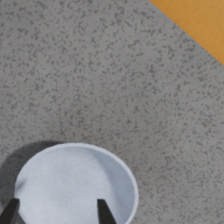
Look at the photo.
What's the distance from my viewpoint to point column 141, row 123?
a) 1049 mm
b) 242 mm
c) 503 mm
-> b) 242 mm
I'd like the distance from the camera to the bowl located at column 73, row 193.
a) 253 mm
b) 534 mm
c) 57 mm
d) 120 mm
-> a) 253 mm
Not the pixel distance, the real one: how far is the bowl located at column 73, row 193 from point column 114, row 114?
a) 85 mm
b) 23 mm
c) 45 mm
d) 12 mm
-> a) 85 mm
Checking: how far is point column 140, row 37 from my camera right now?
a) 380 mm
b) 220 mm
-> b) 220 mm
If I'm looking through this camera, how far away is point column 152, row 182?
a) 391 mm
b) 261 mm
-> b) 261 mm
